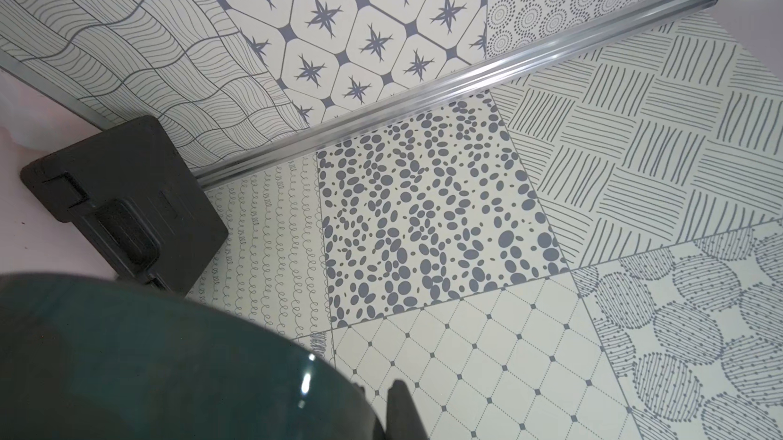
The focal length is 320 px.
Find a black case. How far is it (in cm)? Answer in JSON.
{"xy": [117, 184], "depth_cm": 41.7}
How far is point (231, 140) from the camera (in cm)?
60.9
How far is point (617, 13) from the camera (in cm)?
50.6
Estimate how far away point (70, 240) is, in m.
0.405
